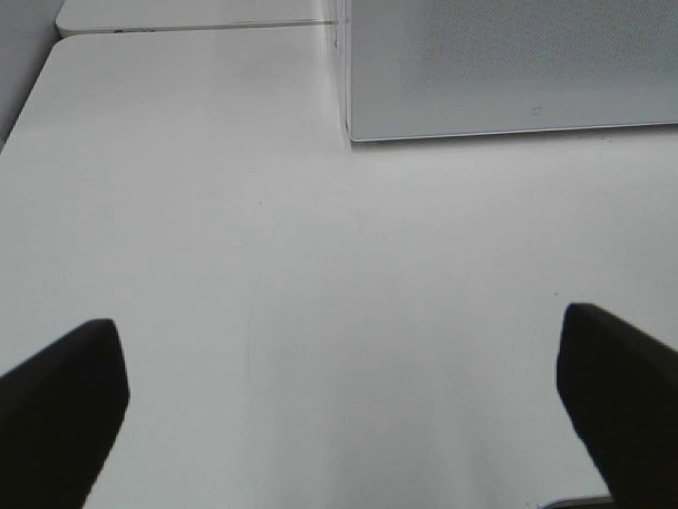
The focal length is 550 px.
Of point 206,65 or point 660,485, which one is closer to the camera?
point 660,485

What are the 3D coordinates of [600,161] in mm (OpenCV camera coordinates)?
(244, -87, 513)

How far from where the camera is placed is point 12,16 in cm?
58.7

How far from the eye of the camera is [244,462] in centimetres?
35.3

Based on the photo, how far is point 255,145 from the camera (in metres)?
0.539

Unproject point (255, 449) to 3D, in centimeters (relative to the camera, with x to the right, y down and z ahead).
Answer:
(-5.3, 12.3, 35.8)

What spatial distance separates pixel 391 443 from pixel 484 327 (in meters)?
0.111

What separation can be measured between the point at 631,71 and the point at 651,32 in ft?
0.124

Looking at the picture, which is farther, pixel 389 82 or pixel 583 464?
pixel 389 82

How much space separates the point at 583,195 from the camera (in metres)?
0.487

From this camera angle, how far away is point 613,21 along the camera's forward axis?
44.5 centimetres

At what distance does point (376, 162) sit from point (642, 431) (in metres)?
0.441

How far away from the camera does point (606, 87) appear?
495mm

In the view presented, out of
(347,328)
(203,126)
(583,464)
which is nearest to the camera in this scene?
(583,464)

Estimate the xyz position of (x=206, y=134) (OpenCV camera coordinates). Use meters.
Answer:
(-0.133, -0.121, 0.552)

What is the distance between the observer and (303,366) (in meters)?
0.392

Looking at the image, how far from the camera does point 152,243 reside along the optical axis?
46.5 cm

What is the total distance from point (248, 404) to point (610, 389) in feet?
0.997

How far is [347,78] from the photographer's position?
47.6 cm

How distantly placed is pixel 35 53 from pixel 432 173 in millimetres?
479

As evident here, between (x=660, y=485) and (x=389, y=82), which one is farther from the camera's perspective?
(x=389, y=82)

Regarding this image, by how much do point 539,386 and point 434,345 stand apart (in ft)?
0.243

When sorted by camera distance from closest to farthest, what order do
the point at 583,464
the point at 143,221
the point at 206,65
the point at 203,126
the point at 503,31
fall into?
the point at 583,464
the point at 503,31
the point at 143,221
the point at 203,126
the point at 206,65
